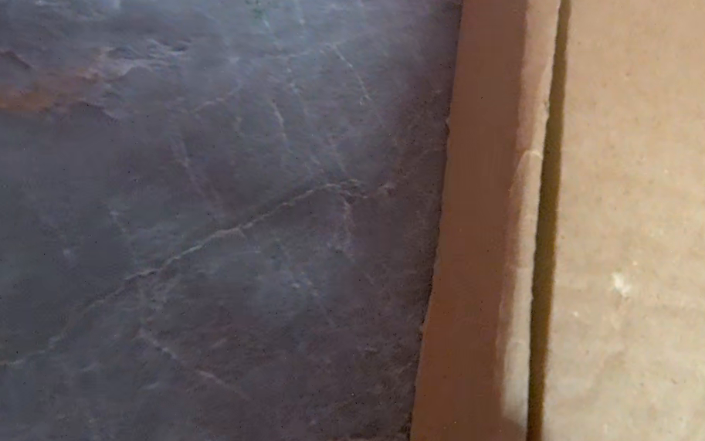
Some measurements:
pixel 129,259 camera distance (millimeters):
137
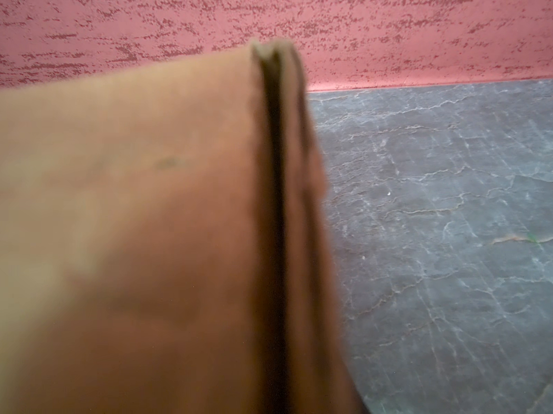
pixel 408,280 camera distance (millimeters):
164
